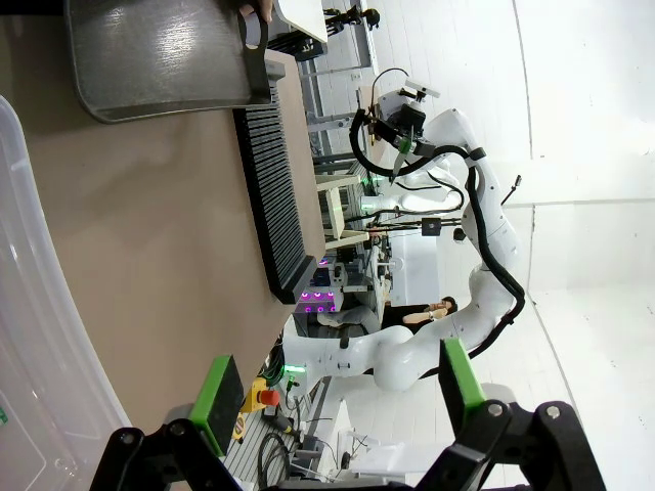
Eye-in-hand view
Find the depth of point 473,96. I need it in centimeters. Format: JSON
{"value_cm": 378.5}
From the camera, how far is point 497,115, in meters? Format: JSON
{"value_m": 3.800}
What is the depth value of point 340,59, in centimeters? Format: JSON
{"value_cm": 371.7}
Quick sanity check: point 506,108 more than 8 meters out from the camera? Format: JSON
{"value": false}
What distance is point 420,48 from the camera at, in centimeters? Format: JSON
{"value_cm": 369.2}
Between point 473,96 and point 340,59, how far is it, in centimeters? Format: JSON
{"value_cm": 156.7}
